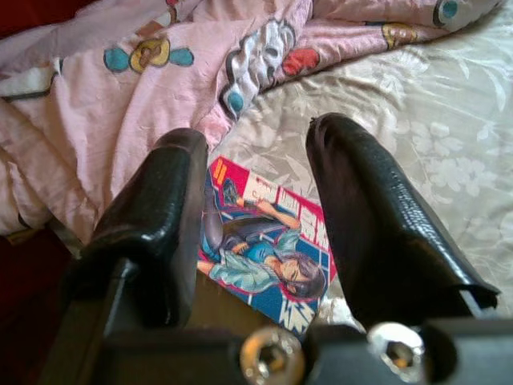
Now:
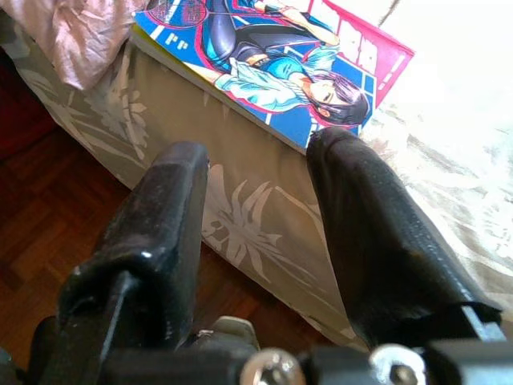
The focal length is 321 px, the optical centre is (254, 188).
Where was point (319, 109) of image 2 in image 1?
[288, 286]
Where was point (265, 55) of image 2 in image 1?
[246, 243]
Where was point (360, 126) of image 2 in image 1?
[319, 299]
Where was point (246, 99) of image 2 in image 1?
[233, 284]
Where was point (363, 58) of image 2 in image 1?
[319, 237]
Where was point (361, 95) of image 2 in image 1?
[319, 270]
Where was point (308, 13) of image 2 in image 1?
[276, 203]
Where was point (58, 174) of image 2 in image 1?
hidden
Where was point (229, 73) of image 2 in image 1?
[219, 262]
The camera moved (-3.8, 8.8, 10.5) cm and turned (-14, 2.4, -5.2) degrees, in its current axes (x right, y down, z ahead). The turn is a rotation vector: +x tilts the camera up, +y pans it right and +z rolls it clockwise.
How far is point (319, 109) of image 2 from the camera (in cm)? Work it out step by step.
In image 1: (288, 286)
Lens distortion: small
Without the rotation = (288, 286) rotated by (14, -2.4, 5.2) degrees = (268, 207)
Disparity in y = 207 - 109 = 98 px
Pixels from centre = 207 - 188 = 19 px
Depth = (focal length × move down - pixels from centre × move ahead) / disparity = (321 × 8.8 - 19 × 10.5) / 98 = (2824.8 - 199.5) / 98 = 2625.3 / 98 = 26.8 cm
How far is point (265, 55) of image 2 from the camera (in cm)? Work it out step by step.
In image 1: (246, 243)
Lens distortion: small
Without the rotation = (246, 243) rotated by (14, -2.4, 5.2) degrees = (231, 163)
Disparity in y = 163 - 55 = 108 px
Pixels from centre = 163 - 188 = -25 px
Depth = (focal length × move down - pixels from centre × move ahead) / disparity = (321 × 8.8 - (-25) × 10.5) / 108 = (2824.8 - (-262.5)) / 108 = 3087.3 / 108 = 28.6 cm
